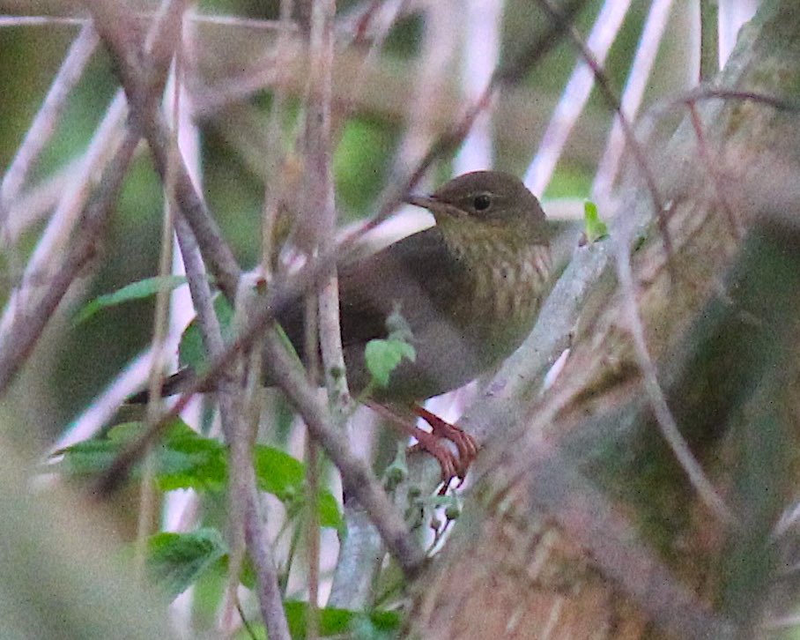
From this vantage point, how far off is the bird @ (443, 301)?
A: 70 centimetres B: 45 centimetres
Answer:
B
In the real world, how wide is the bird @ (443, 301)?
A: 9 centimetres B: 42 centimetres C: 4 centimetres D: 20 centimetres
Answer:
C
